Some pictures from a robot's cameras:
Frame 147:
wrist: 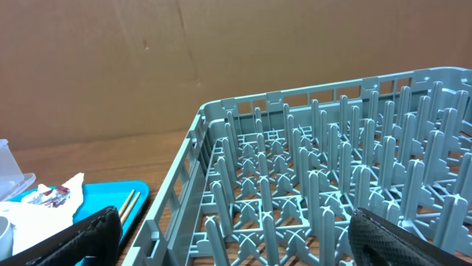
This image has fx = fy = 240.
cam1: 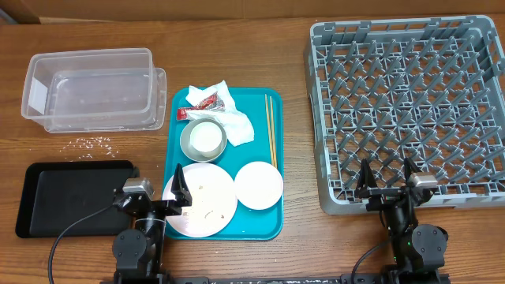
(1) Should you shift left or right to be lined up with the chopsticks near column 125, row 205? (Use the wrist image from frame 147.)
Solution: left
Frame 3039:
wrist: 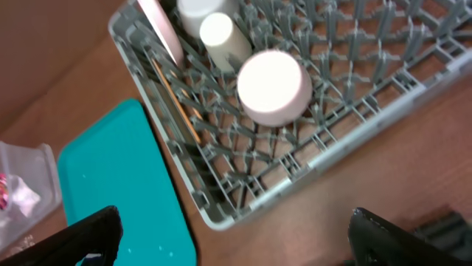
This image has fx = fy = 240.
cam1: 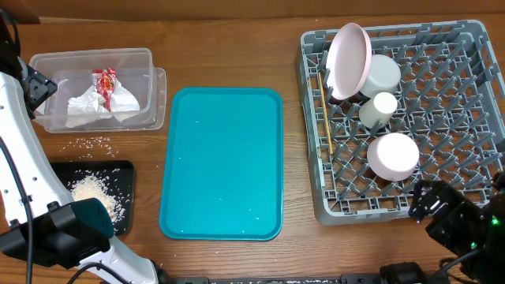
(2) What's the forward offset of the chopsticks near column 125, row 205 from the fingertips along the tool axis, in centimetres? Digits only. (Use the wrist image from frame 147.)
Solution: 23.9
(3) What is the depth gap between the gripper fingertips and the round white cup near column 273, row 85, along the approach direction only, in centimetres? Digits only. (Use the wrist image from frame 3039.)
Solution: 27.4
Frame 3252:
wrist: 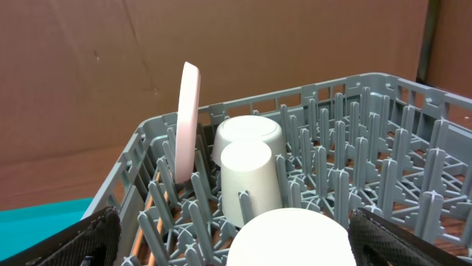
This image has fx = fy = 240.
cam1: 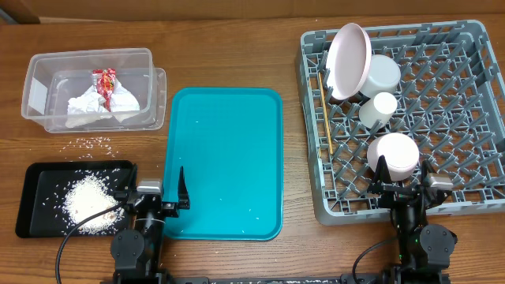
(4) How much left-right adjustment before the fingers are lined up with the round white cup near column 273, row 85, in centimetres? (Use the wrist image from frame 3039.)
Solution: right 5.5
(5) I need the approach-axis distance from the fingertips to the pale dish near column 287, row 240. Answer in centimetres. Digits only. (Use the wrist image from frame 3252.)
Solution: 6.0
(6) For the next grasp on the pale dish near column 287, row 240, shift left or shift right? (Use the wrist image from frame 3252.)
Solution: right
